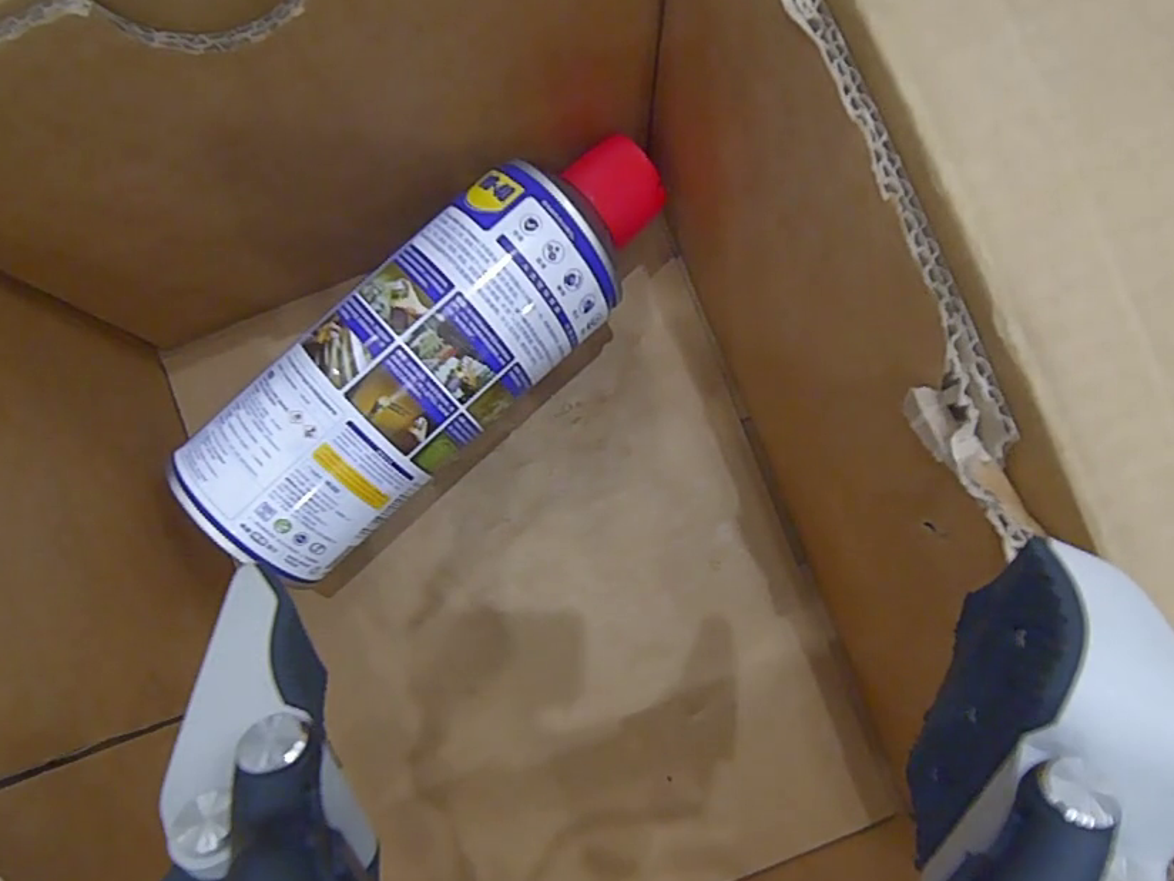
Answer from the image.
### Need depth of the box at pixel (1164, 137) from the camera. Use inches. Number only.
4.7

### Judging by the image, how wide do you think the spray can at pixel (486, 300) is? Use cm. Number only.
6.0

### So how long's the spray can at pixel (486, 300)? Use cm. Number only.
19.6

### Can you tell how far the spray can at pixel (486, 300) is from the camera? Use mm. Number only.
218

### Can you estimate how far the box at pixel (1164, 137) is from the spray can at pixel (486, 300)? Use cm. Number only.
17.8

